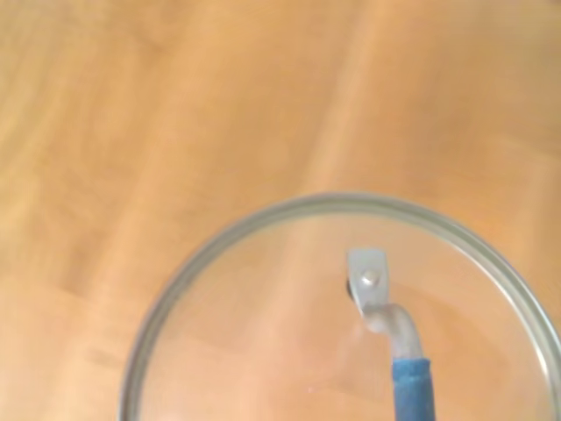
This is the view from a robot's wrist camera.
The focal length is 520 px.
The camera is separated from the spot at pixel (199, 350) by 12 inches.
Seen from the camera, the spot at pixel (170, 200) lies at a depth of 13 inches.
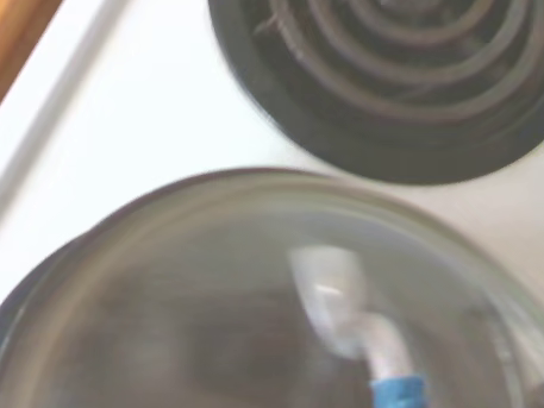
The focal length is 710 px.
The camera is separated from the spot at pixel (85, 120) by 12 inches.
Seen from the camera, the spot at pixel (500, 79) lies at a depth of 13 inches.
